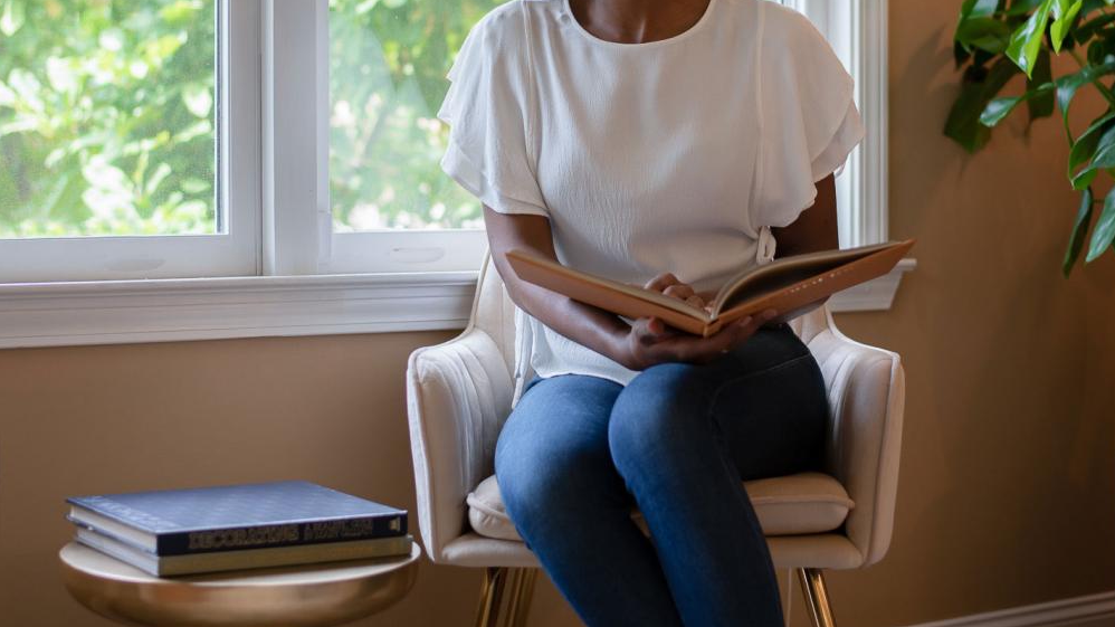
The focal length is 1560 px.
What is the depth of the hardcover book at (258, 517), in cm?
161.9
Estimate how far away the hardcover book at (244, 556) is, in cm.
157.7
